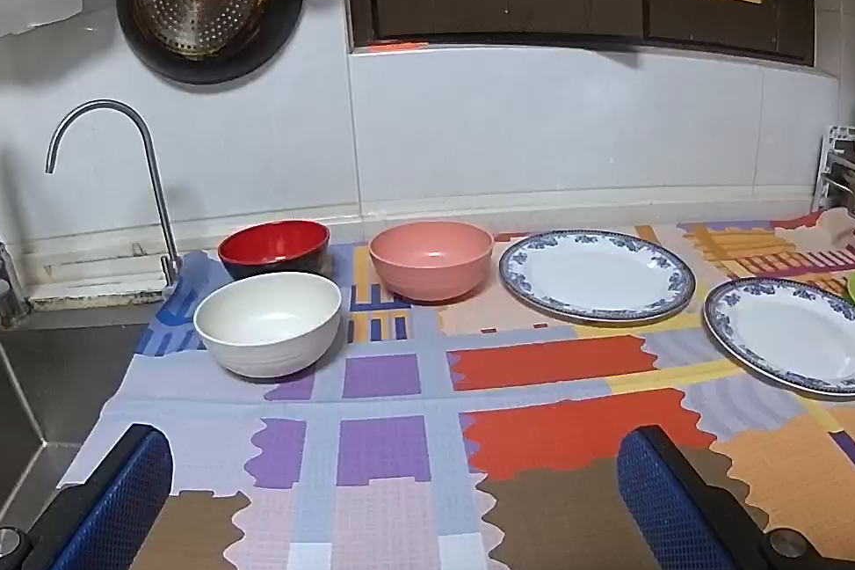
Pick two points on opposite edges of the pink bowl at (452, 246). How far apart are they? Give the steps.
Physical span ~ 11.0 cm
Edge pixels: (373, 261), (489, 261)
Span in pixels = 489 - 373 = 116 px
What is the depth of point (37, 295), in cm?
62.4
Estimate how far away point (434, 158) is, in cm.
63.4
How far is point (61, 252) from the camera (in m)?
0.648
